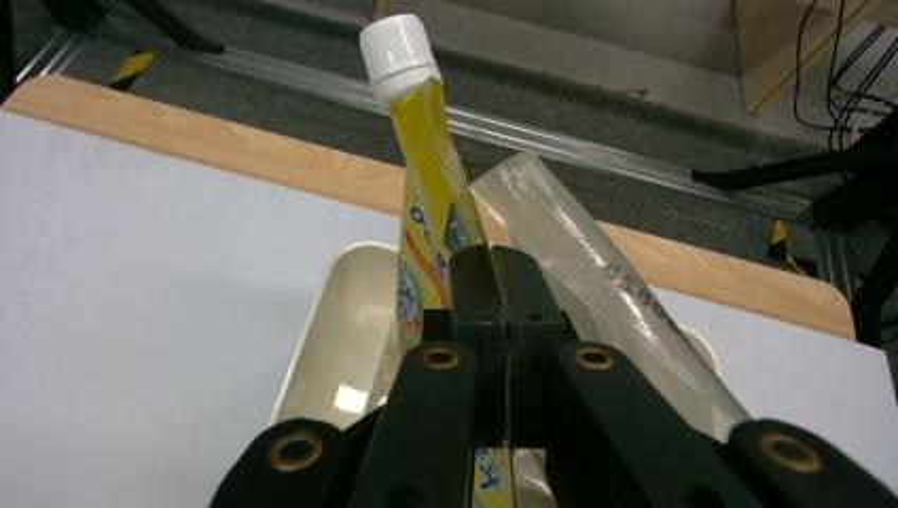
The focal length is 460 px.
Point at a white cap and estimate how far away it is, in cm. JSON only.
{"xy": [401, 64], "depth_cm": 10.6}
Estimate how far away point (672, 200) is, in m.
1.207
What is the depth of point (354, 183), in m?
0.416
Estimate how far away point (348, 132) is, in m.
1.177
